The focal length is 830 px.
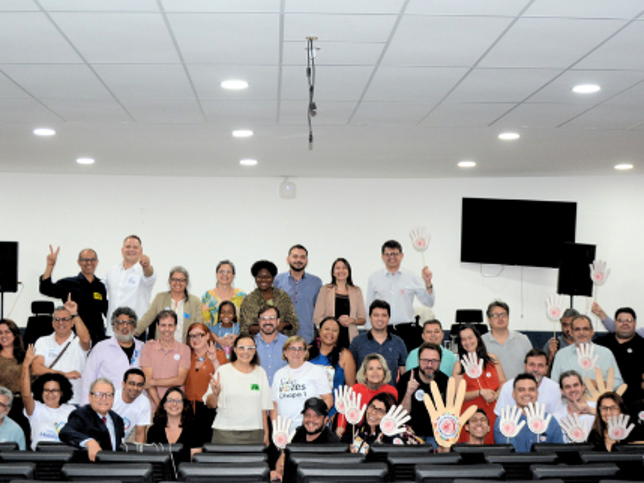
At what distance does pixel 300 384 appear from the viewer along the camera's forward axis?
6264mm

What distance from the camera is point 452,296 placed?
1158cm

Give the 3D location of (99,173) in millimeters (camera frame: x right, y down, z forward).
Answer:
(-3064, -942, 11292)

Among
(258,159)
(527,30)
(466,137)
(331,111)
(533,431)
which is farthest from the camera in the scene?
(258,159)

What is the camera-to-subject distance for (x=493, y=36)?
16.1ft

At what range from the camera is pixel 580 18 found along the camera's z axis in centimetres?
459

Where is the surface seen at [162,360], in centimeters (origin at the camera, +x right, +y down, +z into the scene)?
(-129, 97, 663)

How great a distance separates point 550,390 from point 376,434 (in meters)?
1.51

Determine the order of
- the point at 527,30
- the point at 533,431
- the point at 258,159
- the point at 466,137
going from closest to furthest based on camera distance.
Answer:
the point at 527,30, the point at 533,431, the point at 466,137, the point at 258,159

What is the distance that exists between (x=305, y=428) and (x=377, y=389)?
823mm

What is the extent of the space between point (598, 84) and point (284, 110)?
2.50m

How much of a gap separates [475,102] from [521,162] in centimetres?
370

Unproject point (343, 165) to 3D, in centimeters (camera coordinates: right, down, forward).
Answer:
(26, -95, 1038)

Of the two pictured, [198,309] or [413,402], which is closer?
[413,402]

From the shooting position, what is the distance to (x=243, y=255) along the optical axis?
1162 centimetres

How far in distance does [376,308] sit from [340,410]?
1507 millimetres

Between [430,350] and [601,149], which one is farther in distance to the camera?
[601,149]

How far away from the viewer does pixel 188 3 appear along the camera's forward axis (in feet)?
14.2

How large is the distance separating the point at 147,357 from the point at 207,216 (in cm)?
507

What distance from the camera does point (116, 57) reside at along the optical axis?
17.5 ft

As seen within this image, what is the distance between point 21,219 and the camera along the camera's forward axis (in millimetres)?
11235

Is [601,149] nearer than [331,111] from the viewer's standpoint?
No

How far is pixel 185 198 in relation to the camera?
11.6 metres
